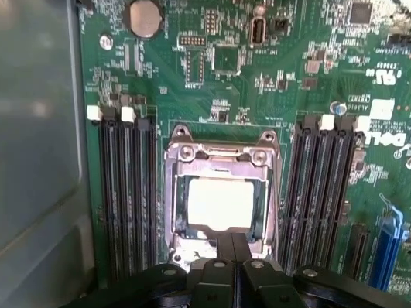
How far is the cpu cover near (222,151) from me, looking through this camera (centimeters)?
roughly 19.1 centimeters
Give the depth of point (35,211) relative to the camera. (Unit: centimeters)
roughly 15.5 centimeters
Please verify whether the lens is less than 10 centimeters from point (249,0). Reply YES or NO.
NO
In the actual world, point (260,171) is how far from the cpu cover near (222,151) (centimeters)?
roughly 2.7 centimeters
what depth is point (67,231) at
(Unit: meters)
roughly 0.192 meters
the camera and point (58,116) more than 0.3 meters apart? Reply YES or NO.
NO
